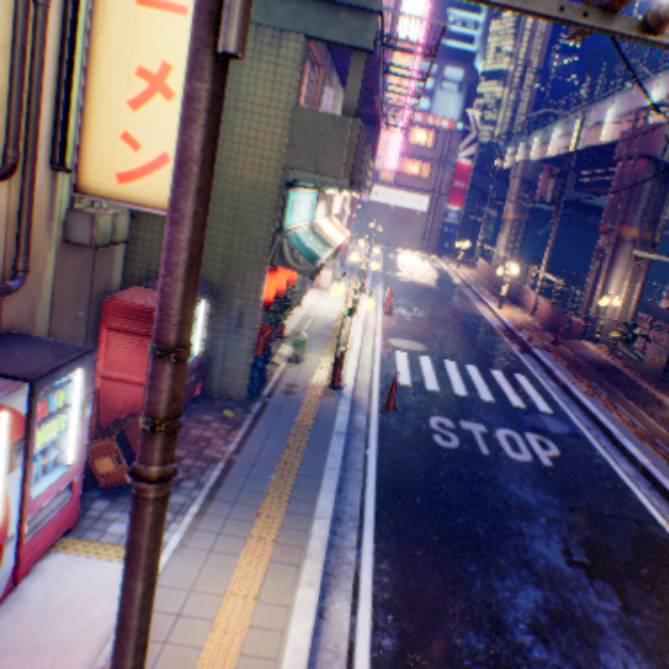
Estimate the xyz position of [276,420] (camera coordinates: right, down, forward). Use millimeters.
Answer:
(-966, 1533, 10404)

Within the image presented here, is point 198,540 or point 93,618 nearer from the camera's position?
point 93,618

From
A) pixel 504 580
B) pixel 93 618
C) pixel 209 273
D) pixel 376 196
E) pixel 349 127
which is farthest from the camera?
pixel 376 196

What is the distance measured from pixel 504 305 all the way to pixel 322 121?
73.0 feet

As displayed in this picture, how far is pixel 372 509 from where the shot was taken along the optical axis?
27.6 feet

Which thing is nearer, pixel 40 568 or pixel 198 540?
pixel 40 568

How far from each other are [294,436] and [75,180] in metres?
5.28

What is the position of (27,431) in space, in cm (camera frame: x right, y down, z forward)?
(-265, 85, 539)

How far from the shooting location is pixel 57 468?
20.8ft

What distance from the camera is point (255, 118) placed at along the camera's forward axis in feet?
32.3

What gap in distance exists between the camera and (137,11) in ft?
19.6

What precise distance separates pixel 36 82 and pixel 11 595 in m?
4.76

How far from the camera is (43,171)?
639cm

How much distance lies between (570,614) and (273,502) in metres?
4.00

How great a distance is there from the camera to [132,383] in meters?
8.61

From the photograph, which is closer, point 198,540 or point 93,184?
point 93,184

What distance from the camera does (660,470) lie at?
36.3ft

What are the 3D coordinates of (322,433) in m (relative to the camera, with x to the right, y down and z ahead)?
(-0.14, 1.74, 10.21)

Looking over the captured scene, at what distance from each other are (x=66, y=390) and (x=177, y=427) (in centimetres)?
340

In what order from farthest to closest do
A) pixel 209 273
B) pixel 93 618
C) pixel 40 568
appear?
pixel 209 273 → pixel 40 568 → pixel 93 618

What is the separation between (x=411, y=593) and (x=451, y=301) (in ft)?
76.2

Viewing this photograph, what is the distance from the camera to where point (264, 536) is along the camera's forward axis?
7.07m

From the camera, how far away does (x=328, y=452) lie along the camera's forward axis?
31.2 ft
